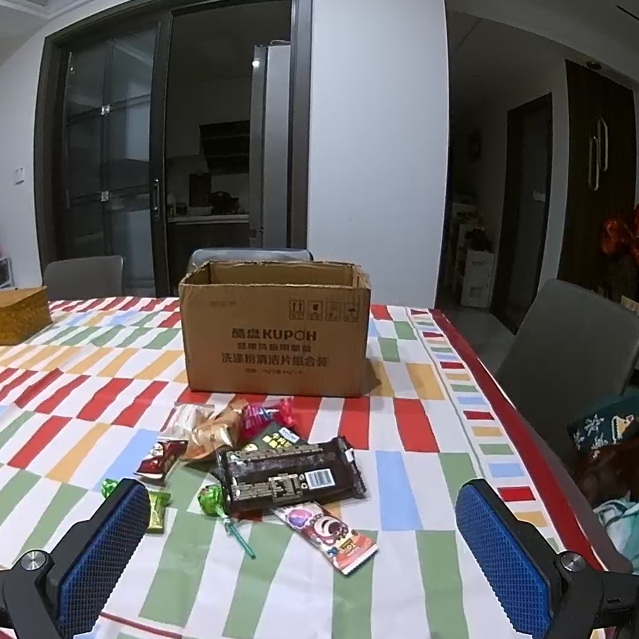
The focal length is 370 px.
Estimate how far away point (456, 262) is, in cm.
352.2
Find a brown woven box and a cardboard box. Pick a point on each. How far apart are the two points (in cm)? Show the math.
Brown woven box: pixel (1, 315), depth ≈ 61.0 cm
Cardboard box: pixel (286, 329), depth ≈ 44.0 cm
Difference across the image ≈ 64.4 cm
Depth difference = 61.0 - 44.0 = 17.0 cm
Distance = sqrt(difference across the image^2 + depth difference^2) = sqrt(64.4^2 + 17.0^2) = 66.6 cm
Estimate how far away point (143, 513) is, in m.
0.10
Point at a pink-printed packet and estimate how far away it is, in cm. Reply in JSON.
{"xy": [343, 546], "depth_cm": 26.5}
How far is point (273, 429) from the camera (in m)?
0.36
